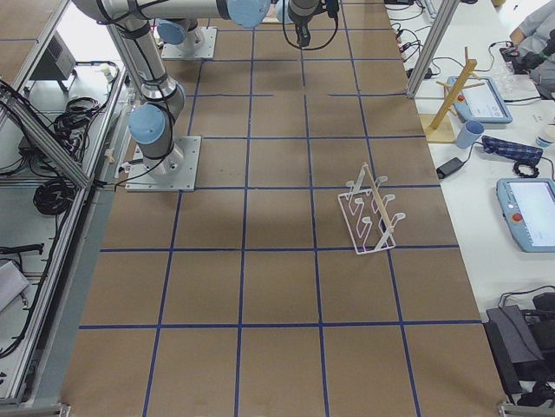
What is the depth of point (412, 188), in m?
1.172
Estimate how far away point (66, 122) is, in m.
2.177
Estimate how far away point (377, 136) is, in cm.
130.0
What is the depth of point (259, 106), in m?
1.389
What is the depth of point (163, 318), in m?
0.957
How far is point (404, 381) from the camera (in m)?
0.870
